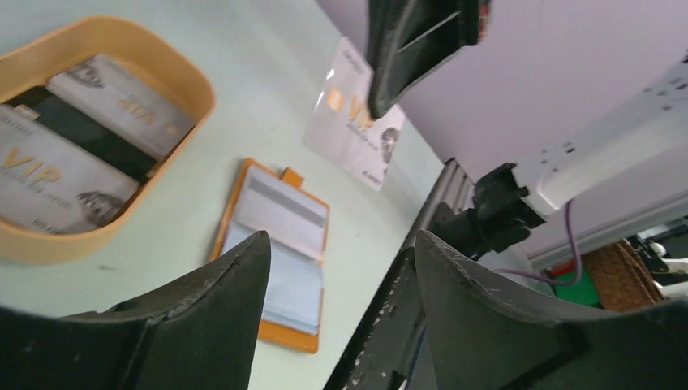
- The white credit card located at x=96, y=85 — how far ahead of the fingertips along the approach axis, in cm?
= 14.5
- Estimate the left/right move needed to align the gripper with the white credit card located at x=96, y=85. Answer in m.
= left: 0.182
